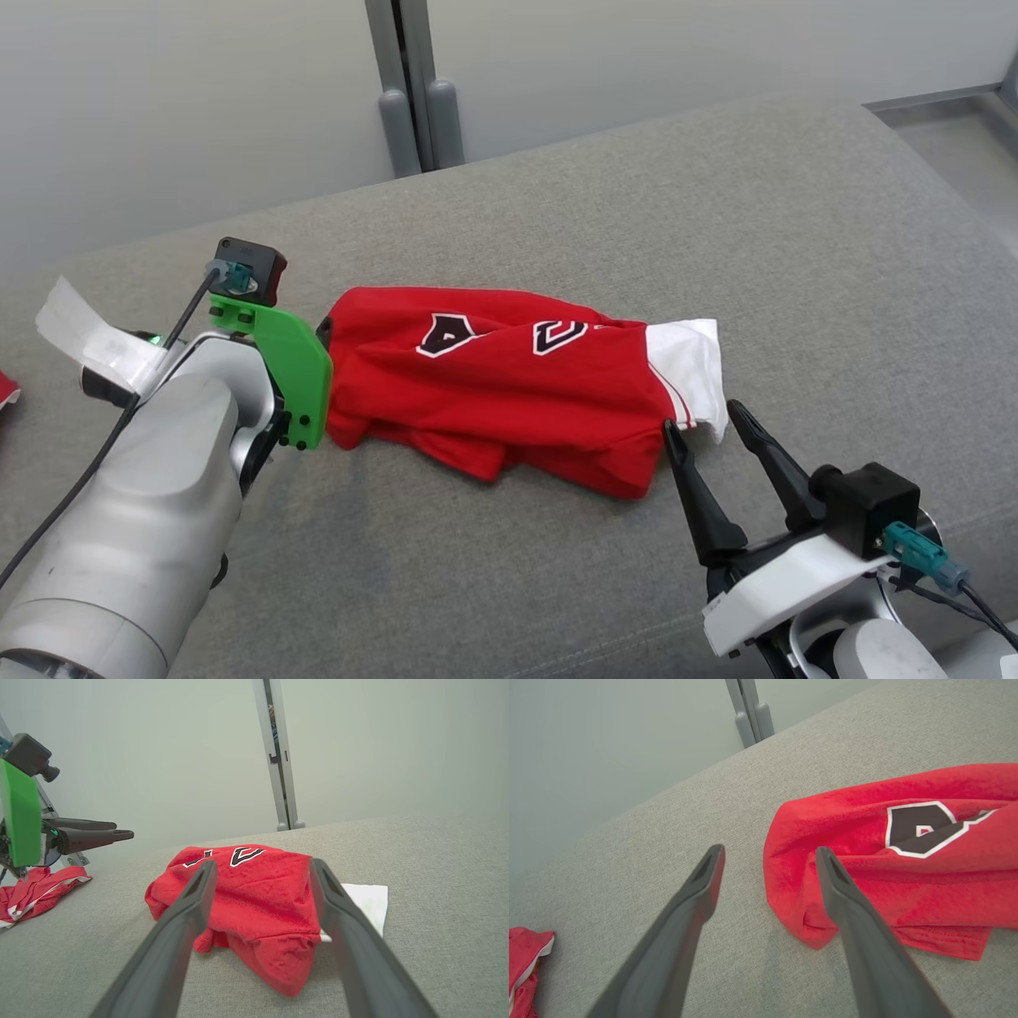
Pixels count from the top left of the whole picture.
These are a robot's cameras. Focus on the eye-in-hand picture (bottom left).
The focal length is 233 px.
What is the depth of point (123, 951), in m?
0.316
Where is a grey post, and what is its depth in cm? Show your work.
Position in the image: (278, 772)
Endpoints: (266, 755), (289, 751)
Size in pixels = sqrt((289 - 266)^2 + (755 - 751)^2) = 23 px
Real size: about 8.4 cm
Distance from the camera = focal length * real size / size in pixels = 233 * 8.4 / 23 = 85.1 cm
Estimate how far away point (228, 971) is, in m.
0.260
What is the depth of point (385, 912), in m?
0.272
